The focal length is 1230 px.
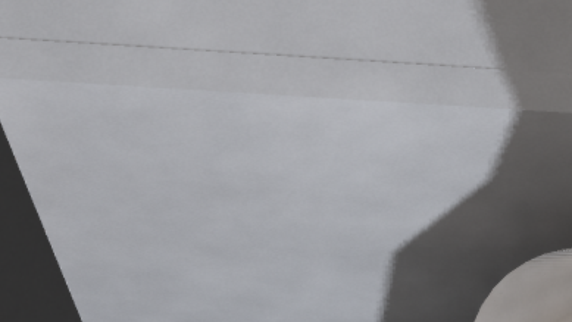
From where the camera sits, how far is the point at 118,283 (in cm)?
44.3

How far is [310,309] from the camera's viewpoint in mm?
456

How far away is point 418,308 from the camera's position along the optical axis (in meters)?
0.449

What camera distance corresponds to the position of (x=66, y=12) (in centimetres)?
33.7

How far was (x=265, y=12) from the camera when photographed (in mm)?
337

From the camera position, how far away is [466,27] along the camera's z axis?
33.5cm

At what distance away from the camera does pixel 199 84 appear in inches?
12.82

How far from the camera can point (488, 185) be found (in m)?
0.361
